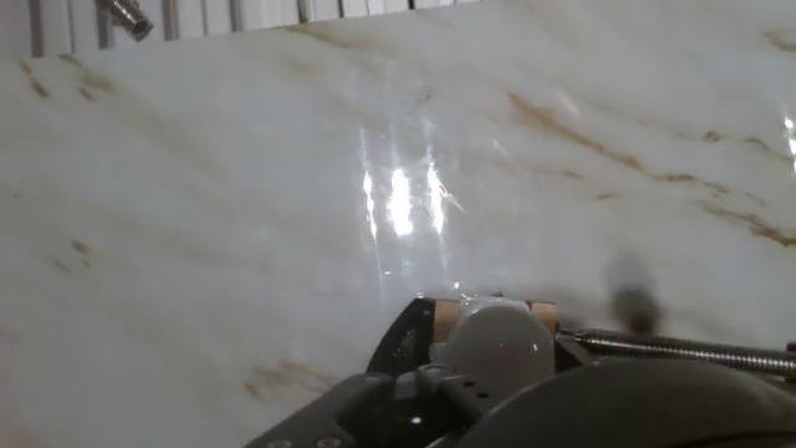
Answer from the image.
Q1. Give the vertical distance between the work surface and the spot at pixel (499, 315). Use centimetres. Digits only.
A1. 11.8

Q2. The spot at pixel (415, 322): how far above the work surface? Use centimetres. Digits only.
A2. 2.0

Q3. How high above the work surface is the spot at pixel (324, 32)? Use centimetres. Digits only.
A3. 0.0

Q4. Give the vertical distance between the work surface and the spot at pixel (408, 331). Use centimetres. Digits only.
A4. 1.8

